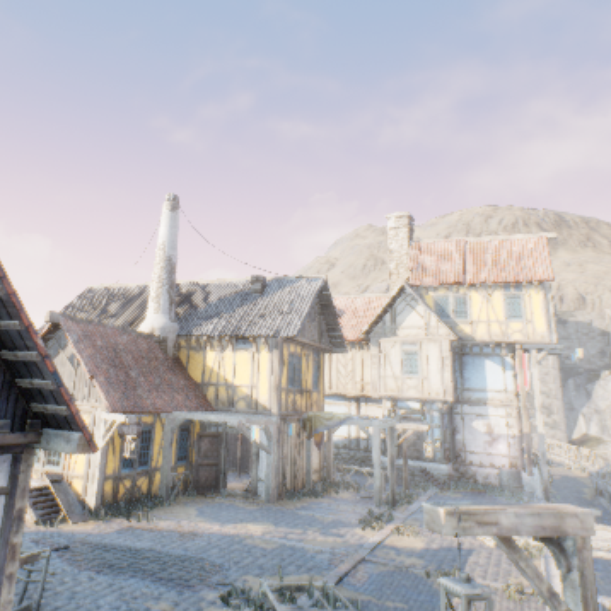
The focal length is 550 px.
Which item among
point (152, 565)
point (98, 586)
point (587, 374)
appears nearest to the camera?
point (98, 586)

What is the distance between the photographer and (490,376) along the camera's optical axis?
30.5 meters

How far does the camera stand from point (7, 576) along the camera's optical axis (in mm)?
6699

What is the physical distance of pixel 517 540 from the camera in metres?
17.9

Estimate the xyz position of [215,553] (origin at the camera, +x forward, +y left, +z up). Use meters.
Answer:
(14.00, 2.30, -5.88)

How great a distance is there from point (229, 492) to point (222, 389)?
371 cm

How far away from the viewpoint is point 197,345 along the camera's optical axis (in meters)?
22.9

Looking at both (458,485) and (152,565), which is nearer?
(152,565)

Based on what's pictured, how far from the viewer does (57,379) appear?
243 inches

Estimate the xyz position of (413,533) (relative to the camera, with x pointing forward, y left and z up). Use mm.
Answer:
(17953, -2921, -6493)

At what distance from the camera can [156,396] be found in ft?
63.5

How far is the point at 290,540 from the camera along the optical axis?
1609 cm

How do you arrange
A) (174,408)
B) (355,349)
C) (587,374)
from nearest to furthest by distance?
(174,408) → (355,349) → (587,374)

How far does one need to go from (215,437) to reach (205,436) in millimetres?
475

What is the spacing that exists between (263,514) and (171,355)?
723cm

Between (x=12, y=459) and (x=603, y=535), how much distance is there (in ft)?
61.2

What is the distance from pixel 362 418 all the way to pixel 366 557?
8.71m

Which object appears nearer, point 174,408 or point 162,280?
point 174,408

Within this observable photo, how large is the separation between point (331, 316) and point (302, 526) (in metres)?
10.5

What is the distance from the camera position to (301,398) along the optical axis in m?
24.0

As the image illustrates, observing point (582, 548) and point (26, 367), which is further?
point (26, 367)

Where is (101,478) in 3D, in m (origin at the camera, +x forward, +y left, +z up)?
(16.29, 6.13, -5.07)

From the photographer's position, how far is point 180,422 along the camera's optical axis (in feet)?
64.0
